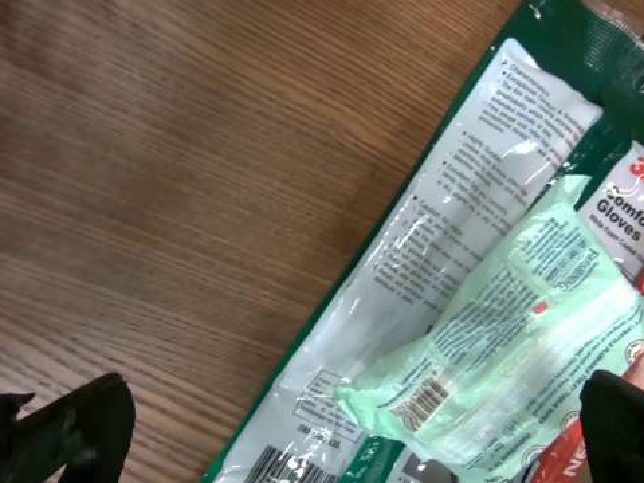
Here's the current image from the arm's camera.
- Can you tell how far the spot at pixel column 456, row 230 is from the camera? (in mm)
- That's 182mm.
- The spot at pixel column 357, row 148 is how far from the spot at pixel column 456, row 230? (in mm)
- roughly 55mm
- I want to know how far the spot at pixel column 160, row 281 is from the spot at pixel column 146, row 34. (in mm)
- Around 99mm, point to point.
- How far back from the lens is the spot at pixel column 160, row 281? (in mm)
- The camera is 187mm from the spot at pixel column 160, row 281.
